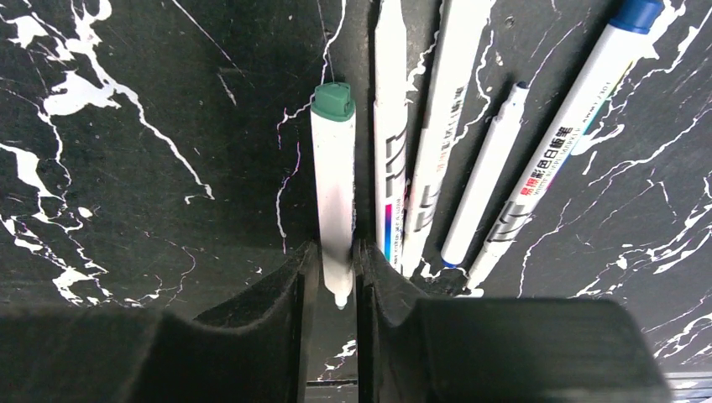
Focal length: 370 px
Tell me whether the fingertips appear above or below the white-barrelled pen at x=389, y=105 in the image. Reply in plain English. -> The fingertips appear below the white-barrelled pen at x=389, y=105 in the image.
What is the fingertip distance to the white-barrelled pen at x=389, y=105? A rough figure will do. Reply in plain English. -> The Euclidean distance from the gripper fingertips to the white-barrelled pen at x=389, y=105 is 7 cm.
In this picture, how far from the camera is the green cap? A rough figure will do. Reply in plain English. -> Looking through the camera, the green cap is about 10 cm away.
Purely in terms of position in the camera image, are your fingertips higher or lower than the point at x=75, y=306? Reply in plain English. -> The fingertips are higher in the camera image.
